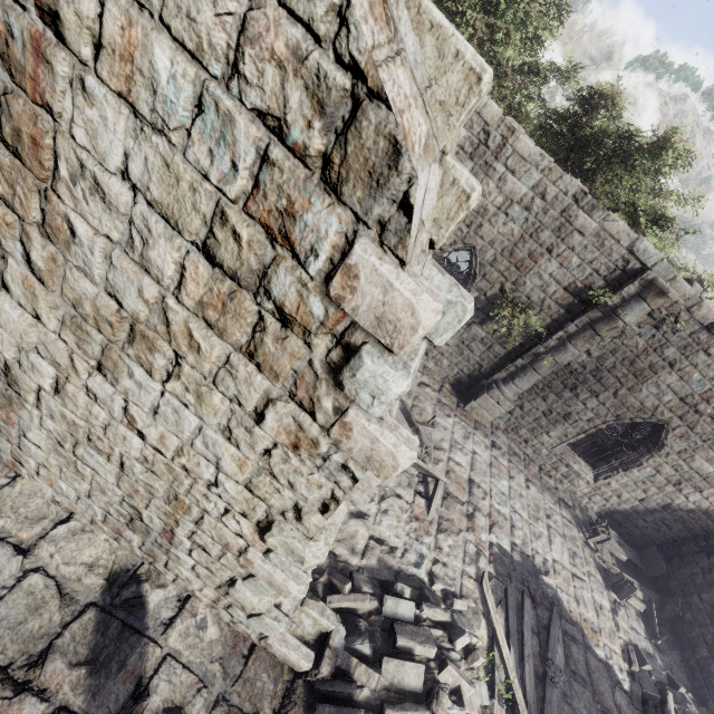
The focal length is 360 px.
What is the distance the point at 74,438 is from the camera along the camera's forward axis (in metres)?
3.75

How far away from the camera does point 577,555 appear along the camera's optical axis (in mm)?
11352

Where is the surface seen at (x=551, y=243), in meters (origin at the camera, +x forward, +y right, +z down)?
(9.91, 5.40, -3.14)

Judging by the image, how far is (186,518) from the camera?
3.87m

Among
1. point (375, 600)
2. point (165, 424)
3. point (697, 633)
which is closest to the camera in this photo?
point (165, 424)

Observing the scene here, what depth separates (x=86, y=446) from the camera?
375 cm

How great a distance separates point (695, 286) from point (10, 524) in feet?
48.1

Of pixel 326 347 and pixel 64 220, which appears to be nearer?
pixel 326 347

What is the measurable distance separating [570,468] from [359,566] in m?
10.0

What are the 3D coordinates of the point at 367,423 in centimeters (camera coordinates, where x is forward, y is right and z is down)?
(226, 7, 42)

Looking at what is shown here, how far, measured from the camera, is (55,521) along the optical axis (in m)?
4.73

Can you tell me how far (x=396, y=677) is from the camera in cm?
546

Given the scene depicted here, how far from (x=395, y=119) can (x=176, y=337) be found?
6.50 ft

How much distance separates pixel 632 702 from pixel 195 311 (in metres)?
13.5

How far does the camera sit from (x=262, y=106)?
163cm

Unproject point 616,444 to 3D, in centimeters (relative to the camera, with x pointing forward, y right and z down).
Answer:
(1695, 1232, 416)

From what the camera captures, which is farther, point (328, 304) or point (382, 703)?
point (382, 703)

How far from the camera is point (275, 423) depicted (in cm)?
261

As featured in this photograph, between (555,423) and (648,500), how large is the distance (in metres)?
4.41

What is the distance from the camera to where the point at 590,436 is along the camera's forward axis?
61.0 feet

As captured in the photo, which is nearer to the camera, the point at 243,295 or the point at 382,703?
the point at 243,295

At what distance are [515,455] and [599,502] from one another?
156 inches

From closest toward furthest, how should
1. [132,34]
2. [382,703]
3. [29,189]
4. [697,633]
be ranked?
[132,34] → [29,189] → [382,703] → [697,633]
